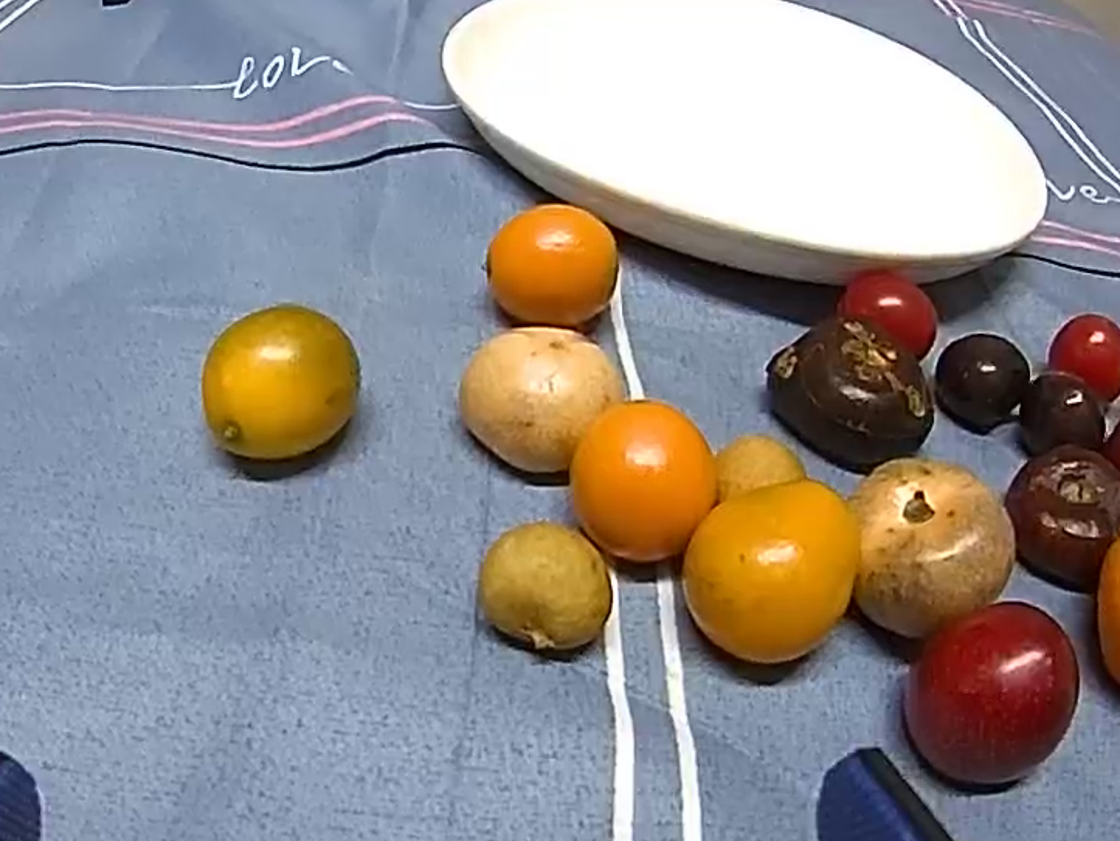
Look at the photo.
> Give your best guess for how wide the dull yellow-green round fruit at [542, 581] is. Report lengths in mm. Reply in plain English.
The dull yellow-green round fruit at [542, 581]: about 28 millimeters.
> What's the range from the camera to the dull yellow-green round fruit at [542, 581] (mm)? Reply in plain English.
I'd say 194 millimeters.
> dist the dull yellow-green round fruit at [542, 581] to the white plate at [722, 124] (mm)? Reply in plain English.
About 276 millimeters.
